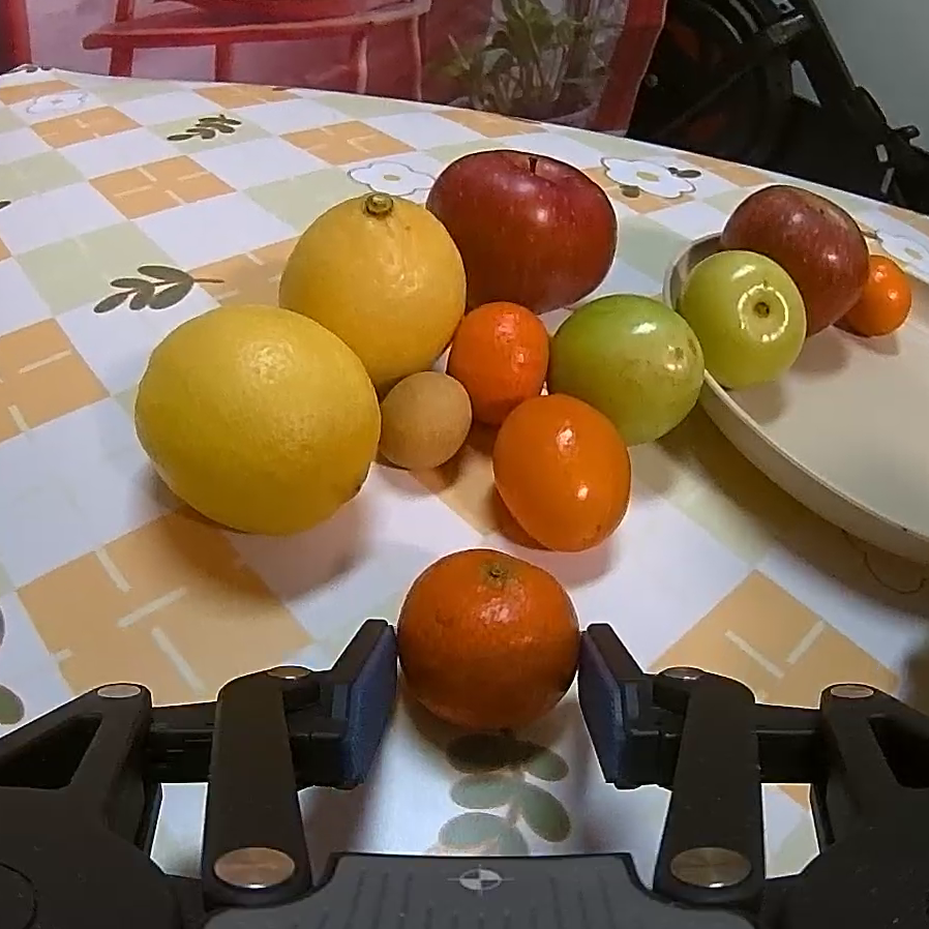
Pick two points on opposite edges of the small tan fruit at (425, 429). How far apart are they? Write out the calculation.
Real size ≈ 2.8 cm
Edge pixels: (423, 471), (428, 370)
Size in the image = √((428 - 423)² + (471 - 370)²) = 101 px
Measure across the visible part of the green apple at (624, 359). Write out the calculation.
Real size ≈ 4.5 cm
Edge pixels: (566, 318), (693, 407)
Size in the image = √((693 - 566)² + (407 - 318)²) = 155 px
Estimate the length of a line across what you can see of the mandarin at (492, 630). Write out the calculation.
Real size ≈ 3.6 cm
Edge pixels: (456, 726), (519, 559)
Size in the image = √((519 - 456)² + (726 - 559)²) = 178 px
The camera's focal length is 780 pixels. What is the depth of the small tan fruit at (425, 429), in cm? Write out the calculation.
Depth = focal length · real size / size in the image = 780 · 2.8 / 101 = 21.6 cm
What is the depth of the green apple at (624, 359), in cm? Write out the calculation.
Depth = focal length · real size / size in the image = 780 · 4.5 / 155 = 22.6 cm
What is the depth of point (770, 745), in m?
0.098
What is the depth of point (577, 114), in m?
1.214
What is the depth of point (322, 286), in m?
0.202
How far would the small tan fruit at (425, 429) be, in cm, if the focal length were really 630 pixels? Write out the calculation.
Depth = focal length · real size / size in the image = 630 · 2.8 / 101 = 17.5 cm
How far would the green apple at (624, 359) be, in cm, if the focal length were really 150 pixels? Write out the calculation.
Depth = focal length · real size / size in the image = 150 · 4.5 / 155 = 4.4 cm
